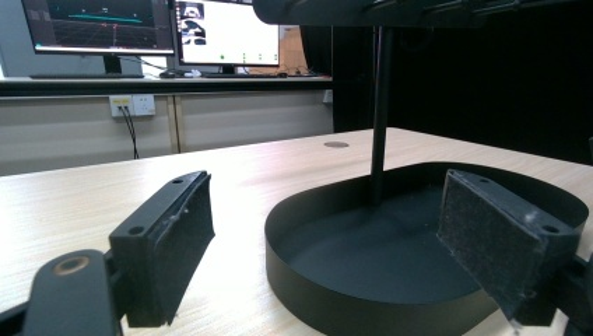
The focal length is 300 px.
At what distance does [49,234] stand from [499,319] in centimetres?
34.1

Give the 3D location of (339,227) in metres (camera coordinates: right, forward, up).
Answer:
(0.038, 0.269, -0.052)

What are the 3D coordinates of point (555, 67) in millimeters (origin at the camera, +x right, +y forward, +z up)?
(697, 810, 270)

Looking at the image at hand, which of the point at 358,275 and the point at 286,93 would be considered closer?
the point at 358,275

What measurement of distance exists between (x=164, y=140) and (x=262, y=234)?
51.44 inches

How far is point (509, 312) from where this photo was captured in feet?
0.207

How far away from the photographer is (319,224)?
0.274 m

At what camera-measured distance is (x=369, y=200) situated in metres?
0.312

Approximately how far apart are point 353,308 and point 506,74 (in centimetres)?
102.9

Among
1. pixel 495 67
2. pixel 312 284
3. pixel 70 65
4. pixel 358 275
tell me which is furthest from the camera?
pixel 70 65

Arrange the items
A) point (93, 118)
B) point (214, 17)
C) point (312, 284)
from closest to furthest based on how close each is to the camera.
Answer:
1. point (312, 284)
2. point (93, 118)
3. point (214, 17)

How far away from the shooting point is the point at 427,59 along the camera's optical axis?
3.656 feet

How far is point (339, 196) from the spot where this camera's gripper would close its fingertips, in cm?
18.5

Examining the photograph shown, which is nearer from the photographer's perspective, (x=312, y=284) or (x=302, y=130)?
(x=312, y=284)

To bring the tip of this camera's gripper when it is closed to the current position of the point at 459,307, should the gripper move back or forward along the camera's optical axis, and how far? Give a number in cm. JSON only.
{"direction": "forward", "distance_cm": 3.8}

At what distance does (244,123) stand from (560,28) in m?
1.275

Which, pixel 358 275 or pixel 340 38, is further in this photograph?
pixel 340 38

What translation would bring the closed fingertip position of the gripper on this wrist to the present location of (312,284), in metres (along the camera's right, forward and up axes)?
(-0.001, 0.045, -0.054)

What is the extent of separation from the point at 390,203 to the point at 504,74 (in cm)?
85.9

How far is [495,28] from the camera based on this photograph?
0.914m

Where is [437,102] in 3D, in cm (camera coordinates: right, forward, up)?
(51.3, 110.7, 23.9)

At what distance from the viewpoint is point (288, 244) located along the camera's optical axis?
9.53 inches

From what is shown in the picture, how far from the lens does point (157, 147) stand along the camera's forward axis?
1403 mm

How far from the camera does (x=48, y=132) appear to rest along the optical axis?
3.840 feet

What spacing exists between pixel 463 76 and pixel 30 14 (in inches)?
61.53

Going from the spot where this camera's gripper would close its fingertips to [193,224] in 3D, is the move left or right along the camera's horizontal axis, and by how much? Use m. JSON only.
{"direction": "left", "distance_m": 0.036}

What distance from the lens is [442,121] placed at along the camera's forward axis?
1100 millimetres
